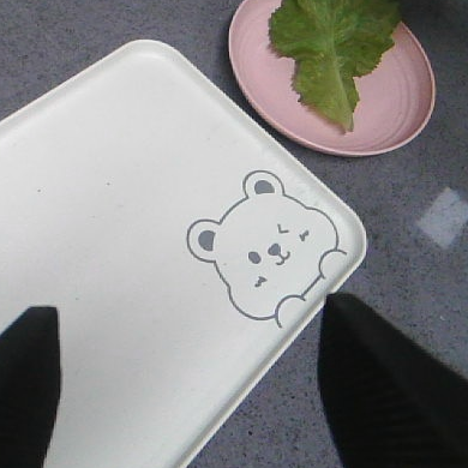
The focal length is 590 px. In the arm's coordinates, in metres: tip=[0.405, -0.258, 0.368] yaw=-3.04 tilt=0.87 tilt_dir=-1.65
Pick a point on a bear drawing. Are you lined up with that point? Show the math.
Bear drawing: at (268, 247)
Where the gripper would land if lowered vertically: (76, 442)
Offset right in the picture ≈ 0.136 m
Offset up in the picture ≈ 0.142 m
Picture right, in the arm's axes = (cos(yaw), sin(yaw)) = (cos(-3.04), sin(-3.04)) = (-0.995, -0.101)
Picture up, in the arm's axes = (-sin(yaw), cos(yaw)) = (0.101, -0.995)
Move = offset right × picture right + offset up × picture up = 0.136 × (-0.995, -0.101) + 0.142 × (0.101, -0.995) = (-0.121, -0.155) m
Goal = tip + move = (0.405, -0.258) + (-0.121, -0.155) = (0.284, -0.413) m
Distance to move = √((-0.121)² + (-0.155)²) = 0.197 m
Lined up (within 0.02 m)? 0.197 ≥ 0.02, so no
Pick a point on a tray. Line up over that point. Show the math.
Tray: at (130, 203)
Where the gripper would land if lowered vertically: (76, 442)
Offset right in the picture ≈ 0.026 m
Offset up in the picture ≈ 0.169 m
Picture right, in the arm's axes = (cos(yaw), sin(yaw)) = (cos(-3.04), sin(-3.04)) = (-0.995, -0.101)
Picture up, in the arm's axes = (-sin(yaw), cos(yaw)) = (0.101, -0.995)
Move = offset right × picture right + offset up × picture up = 0.026 × (-0.995, -0.101) + 0.169 × (0.101, -0.995) = (-0.009, -0.171) m
Goal = tip + move = (0.405, -0.258) + (-0.009, -0.171) = (0.396, -0.429) m
Distance to move = √((-0.009)² + (-0.171)²) = 0.171 m
Lined up before moving (within 0.02 m)? 0.171 ≥ 0.02, so no
